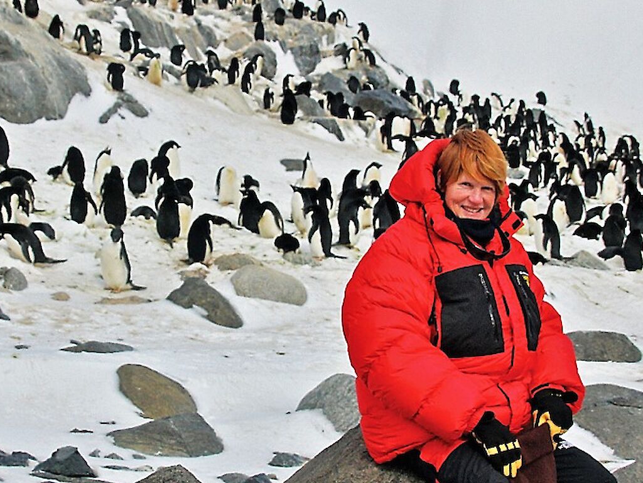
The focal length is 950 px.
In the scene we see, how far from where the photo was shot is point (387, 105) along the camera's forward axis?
22.5 metres

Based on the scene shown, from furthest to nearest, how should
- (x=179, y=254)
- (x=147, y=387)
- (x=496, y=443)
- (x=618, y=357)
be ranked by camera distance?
(x=179, y=254) > (x=618, y=357) > (x=147, y=387) > (x=496, y=443)

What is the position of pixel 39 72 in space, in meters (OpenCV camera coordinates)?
(-4.26, -2.56, 14.04)

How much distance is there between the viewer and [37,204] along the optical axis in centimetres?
1029

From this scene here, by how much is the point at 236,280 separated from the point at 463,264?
19.7ft

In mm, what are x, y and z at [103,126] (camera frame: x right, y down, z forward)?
(-3385, -1796, 14564)

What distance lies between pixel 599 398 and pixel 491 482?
2.92 metres

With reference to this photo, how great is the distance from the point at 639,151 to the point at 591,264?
15.4 meters

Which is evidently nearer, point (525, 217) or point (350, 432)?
point (350, 432)

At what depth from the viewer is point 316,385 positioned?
556 centimetres

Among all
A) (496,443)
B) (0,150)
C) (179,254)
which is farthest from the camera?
(0,150)

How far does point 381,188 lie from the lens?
1382 cm

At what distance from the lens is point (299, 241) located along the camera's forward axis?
10.6 metres

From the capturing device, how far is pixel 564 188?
556 inches

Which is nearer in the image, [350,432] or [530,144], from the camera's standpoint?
[350,432]

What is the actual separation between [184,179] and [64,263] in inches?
135

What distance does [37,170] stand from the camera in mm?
11789

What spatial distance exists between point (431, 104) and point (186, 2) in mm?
6816

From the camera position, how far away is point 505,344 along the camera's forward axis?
2.20 metres

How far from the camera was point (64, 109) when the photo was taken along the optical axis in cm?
1442

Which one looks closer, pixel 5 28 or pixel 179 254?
pixel 179 254

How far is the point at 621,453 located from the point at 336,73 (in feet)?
71.2

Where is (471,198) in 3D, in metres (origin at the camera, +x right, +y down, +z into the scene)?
(0.36, -0.10, 2.32)
